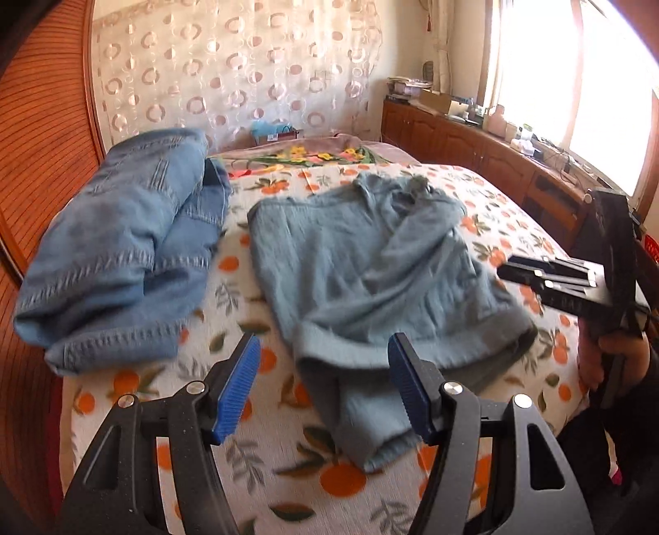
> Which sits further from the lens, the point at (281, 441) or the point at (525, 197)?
The farther one is the point at (525, 197).
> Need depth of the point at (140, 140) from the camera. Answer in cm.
23.1 centimeters.
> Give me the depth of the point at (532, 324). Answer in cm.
The point at (532, 324) sits about 14.7 centimeters away.
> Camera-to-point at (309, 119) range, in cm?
Somewhere near 179.4 centimeters.
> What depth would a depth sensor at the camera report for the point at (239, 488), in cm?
Approximately 10.7 centimeters.
